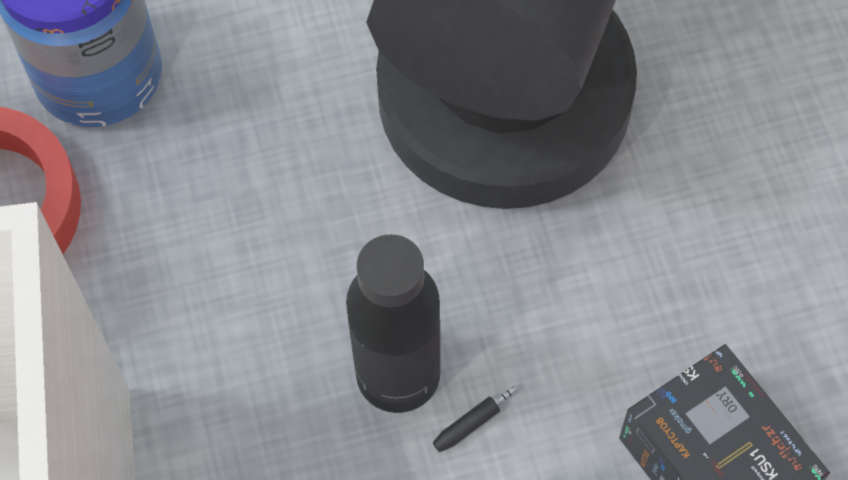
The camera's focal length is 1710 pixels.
Query: Please identify which of the bottle at 394,325 and point 782,210 is nearest the camera. Answer in a sentence.
Result: The nearer one is the bottle at 394,325.
Query: What's the straight distance from point 716,393 over to the plug at 470,421? A rough figure will do. Tell me briefly.
Result: approx 5 inches
Query: Camera-to-plug at 470,421 range? A rough figure will do. Answer in a sentence.
Result: Its depth is about 34 inches.
Query: How far is point 716,393 from where the picture was taken? A rough figure will do. Tell me briefly.
Result: 33 inches, roughly.
Query: What's nearer the camera in this picture, point 9,71 or point 21,393? Answer in a sentence.
Result: Point 21,393 is nearer the lens.
